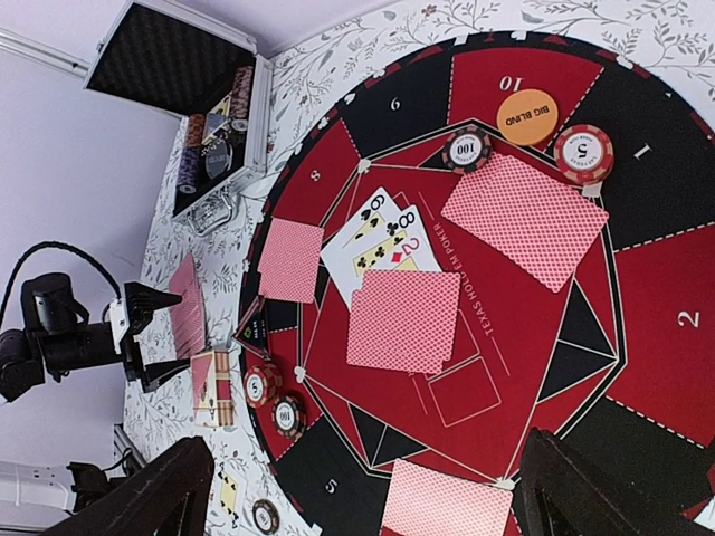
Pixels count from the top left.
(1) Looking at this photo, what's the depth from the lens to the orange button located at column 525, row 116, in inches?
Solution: ~9.8 inches
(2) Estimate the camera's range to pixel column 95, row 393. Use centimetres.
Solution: ~66.5 centimetres
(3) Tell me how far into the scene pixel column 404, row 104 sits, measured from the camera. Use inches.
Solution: ~13.0 inches
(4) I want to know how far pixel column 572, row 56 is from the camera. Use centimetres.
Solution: ~23.3 centimetres
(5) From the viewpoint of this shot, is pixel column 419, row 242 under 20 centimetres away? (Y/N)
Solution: N
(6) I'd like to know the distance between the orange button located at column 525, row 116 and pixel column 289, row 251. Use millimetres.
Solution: ~257 millimetres
